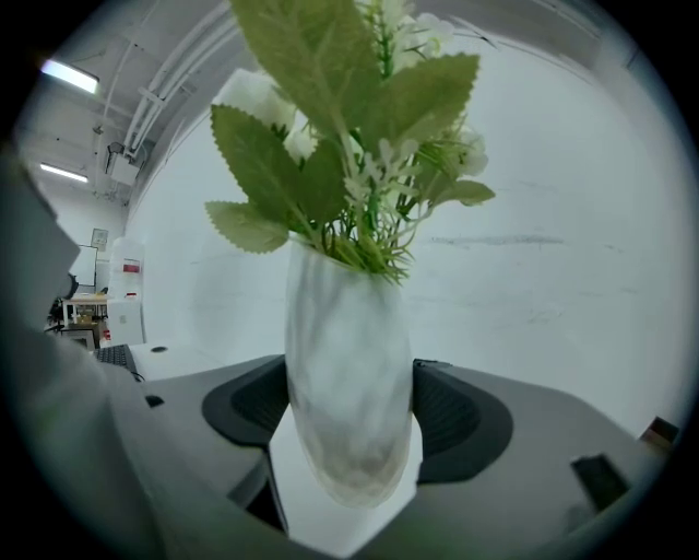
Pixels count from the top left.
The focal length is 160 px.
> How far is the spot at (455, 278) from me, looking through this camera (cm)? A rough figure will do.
24 centimetres.
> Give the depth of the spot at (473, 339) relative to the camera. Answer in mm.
Around 221 millimetres.
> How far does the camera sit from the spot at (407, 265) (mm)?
262 millimetres from the camera.
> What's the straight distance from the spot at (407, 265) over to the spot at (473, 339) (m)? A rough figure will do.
About 0.16 metres apart.
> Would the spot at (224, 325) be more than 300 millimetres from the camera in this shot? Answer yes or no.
yes
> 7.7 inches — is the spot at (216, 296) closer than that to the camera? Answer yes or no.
no
